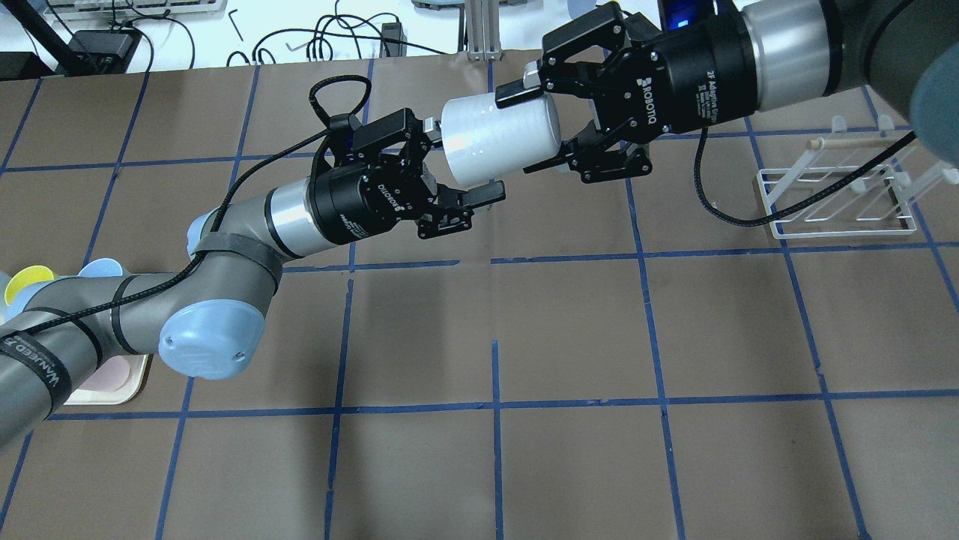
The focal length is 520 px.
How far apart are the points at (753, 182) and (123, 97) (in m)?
1.250
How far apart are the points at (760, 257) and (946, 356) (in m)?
0.288
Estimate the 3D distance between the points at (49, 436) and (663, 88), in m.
0.979
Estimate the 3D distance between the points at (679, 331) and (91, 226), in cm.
104.7
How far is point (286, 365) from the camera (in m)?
0.831
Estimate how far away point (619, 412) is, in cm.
77.0
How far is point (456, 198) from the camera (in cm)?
54.5
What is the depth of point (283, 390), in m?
0.812
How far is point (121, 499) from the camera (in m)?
0.760
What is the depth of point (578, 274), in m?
0.865
